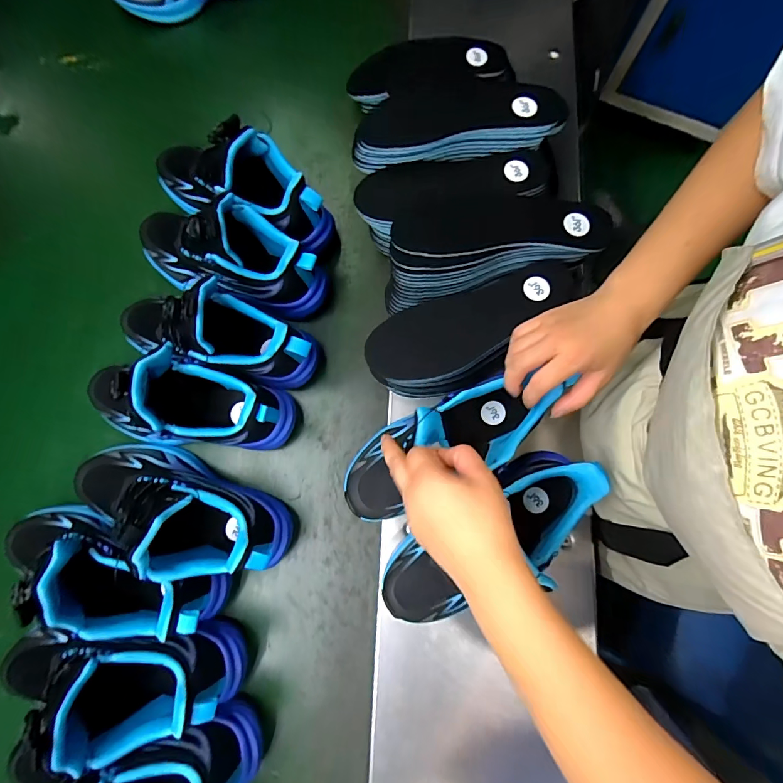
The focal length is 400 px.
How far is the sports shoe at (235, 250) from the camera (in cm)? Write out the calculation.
Edge pixels: (141, 224), (332, 280)
Real span across the view ≈ 23.5 cm
Span in the image = √((332 - 141)² + (280 - 224)²) = 199 px
Depth = focal length · real span / span in the image = 400 · 23.5 / 199 = 47.2 cm
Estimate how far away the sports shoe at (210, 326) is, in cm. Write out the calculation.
Edge pixels: (125, 308), (324, 363)
Real span across the view ≈ 23.0 cm
Span in the image = √((324 - 125)² + (363 - 308)²) = 206 px
Depth = focal length · real span / span in the image = 400 · 23.0 / 206 = 44.7 cm
